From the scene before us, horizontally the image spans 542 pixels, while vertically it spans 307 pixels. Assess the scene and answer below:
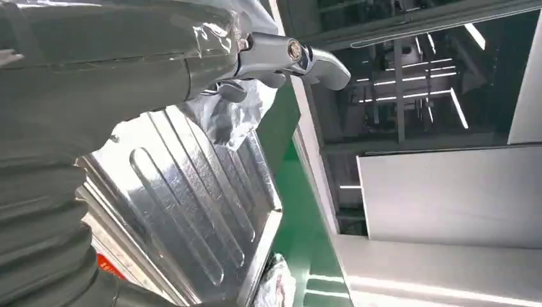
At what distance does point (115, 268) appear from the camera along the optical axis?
0.208 meters

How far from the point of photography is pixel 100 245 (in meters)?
0.197

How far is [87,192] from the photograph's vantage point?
0.184 m

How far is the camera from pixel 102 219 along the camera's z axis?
19.4 cm

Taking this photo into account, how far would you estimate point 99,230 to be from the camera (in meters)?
0.194

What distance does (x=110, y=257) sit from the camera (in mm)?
204
